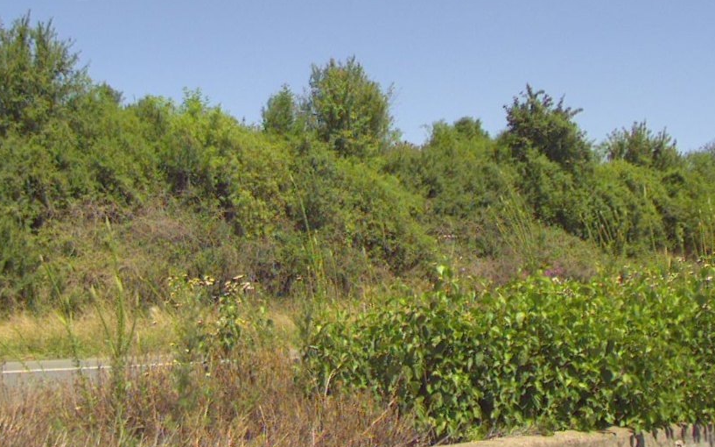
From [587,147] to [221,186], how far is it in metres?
22.2

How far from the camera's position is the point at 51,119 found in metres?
28.9

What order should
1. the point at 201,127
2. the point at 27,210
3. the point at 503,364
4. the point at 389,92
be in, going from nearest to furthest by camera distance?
the point at 503,364 < the point at 27,210 < the point at 201,127 < the point at 389,92

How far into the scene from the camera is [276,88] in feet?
128

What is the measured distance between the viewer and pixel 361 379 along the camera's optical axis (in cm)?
435

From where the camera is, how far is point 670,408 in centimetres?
409

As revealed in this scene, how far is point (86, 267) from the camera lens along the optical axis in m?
25.1

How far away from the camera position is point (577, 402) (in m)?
3.91

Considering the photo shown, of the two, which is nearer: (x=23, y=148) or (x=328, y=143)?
(x=23, y=148)

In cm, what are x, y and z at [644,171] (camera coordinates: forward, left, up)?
(4779, -1446, 254)

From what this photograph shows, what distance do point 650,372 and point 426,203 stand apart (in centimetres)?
3298

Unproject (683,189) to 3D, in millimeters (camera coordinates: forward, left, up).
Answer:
(53984, -18424, 1788)

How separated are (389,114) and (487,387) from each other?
123 feet

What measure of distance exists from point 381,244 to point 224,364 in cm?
3031

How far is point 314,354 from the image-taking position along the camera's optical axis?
13.4ft

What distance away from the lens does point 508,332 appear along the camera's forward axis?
4.08 metres

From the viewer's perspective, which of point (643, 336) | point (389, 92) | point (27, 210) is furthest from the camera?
point (389, 92)

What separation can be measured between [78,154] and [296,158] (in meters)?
8.52

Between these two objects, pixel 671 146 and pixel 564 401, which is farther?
pixel 671 146

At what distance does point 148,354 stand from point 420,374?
1.26 meters

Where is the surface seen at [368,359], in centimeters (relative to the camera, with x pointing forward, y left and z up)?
(433, -4, -65)

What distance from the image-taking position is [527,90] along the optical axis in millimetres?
46013

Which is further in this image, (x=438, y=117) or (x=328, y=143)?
(x=438, y=117)
